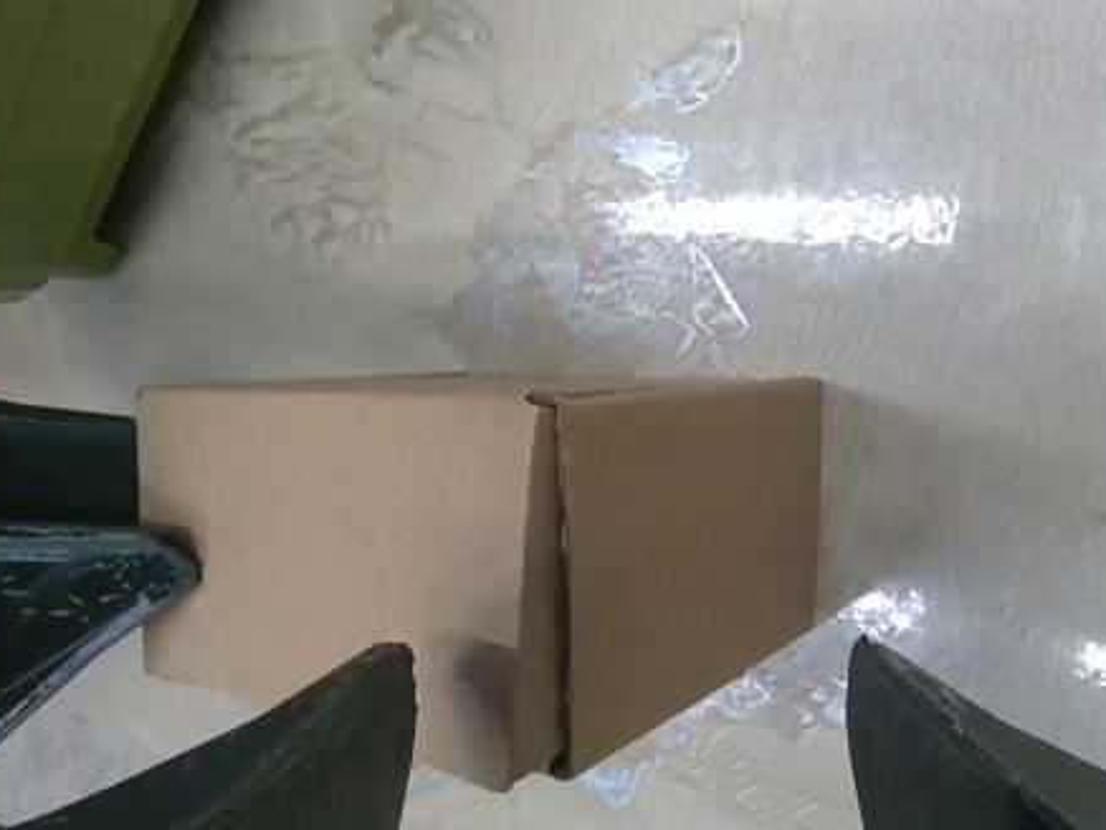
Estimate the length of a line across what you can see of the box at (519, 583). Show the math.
True size ~ 13.2 cm
Opposite edges: (203, 583), (813, 583)
Apparent size = 813 - 203 = 610 px
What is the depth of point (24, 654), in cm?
19.5
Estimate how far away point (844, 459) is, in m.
0.230
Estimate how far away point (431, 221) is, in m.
0.284
